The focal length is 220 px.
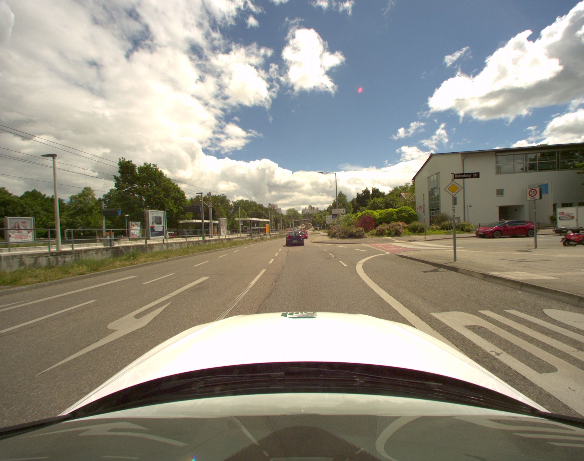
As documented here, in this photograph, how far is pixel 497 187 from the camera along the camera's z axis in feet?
99.0

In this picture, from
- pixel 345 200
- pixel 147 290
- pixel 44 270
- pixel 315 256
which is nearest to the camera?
pixel 147 290

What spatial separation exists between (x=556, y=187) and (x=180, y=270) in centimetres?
4507

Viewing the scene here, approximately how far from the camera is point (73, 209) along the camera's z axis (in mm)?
54214

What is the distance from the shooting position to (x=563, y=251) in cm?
902

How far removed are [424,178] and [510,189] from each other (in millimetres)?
13867

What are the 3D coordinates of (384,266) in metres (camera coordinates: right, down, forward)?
(3.45, 1.44, 8.54)

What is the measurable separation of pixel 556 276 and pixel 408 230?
70.8ft

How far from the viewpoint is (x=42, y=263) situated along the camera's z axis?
8.46 meters

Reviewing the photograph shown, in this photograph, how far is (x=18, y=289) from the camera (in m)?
5.66

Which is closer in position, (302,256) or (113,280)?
(113,280)

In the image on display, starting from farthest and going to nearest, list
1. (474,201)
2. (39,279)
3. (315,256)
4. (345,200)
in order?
(345,200) → (474,201) → (315,256) → (39,279)

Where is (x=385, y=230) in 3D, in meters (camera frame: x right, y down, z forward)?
(10.50, 0.19, 25.77)

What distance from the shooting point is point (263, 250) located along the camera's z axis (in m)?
16.4

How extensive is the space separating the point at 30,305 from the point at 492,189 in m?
42.3

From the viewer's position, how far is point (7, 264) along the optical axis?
24.7 feet

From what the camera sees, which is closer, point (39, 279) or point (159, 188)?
point (39, 279)

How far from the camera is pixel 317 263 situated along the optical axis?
992cm

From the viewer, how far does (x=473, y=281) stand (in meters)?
5.66

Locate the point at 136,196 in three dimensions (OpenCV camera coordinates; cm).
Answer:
(-2786, -557, 3812)

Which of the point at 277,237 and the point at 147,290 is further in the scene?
the point at 277,237

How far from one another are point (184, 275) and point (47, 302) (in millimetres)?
3191

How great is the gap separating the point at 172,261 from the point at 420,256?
11.8m
